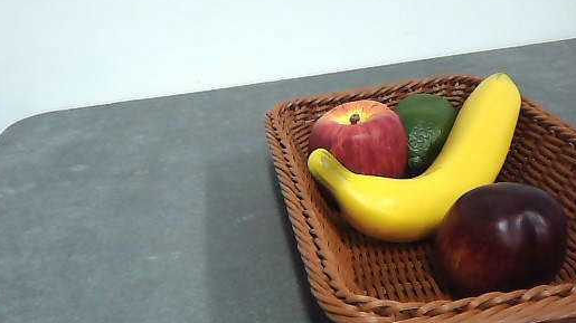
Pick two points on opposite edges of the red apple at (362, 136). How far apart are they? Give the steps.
Actual size ≈ 6.7 cm
Edges: (311, 131), (407, 141)
Size in the image = √((407 − 311)² + (141 − 131)²) = 97 px
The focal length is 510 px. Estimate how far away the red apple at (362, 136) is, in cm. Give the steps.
Depth = focal length × actual size / size in the image = 510 × 6.7 / 97 = 35.2 cm
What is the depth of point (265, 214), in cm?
40.6
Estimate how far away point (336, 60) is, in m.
0.696
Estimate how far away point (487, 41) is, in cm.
70.1
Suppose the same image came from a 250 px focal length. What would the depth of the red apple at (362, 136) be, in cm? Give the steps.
Depth = focal length × actual size / size in the image = 250 × 6.7 / 97 = 17.3 cm
